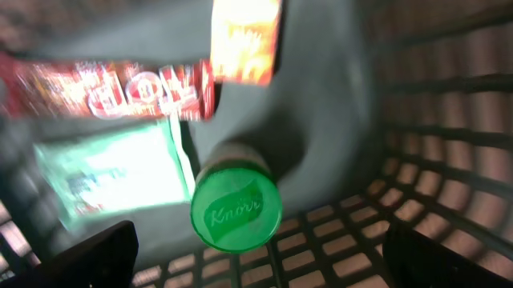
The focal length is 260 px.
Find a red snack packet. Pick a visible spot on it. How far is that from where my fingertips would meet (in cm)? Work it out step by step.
Where the fingertips would meet: at (255, 236), depth ≈ 9.5 cm
Red snack packet: at (104, 89), depth ≈ 22.5 cm
Forward = object depth − fingertip depth = 22.5 − 9.5 = 13.0 cm
Right of the fingertips ≈ -13.3 cm
Down from the fingertips ≈ -8.2 cm
Distance = √(forward² + right² + down²) = √(13.0² + (-13.3)² + (-8.2)²) = 20.3 cm
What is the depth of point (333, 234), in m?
0.231
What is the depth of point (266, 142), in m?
0.263
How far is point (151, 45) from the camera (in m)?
0.233
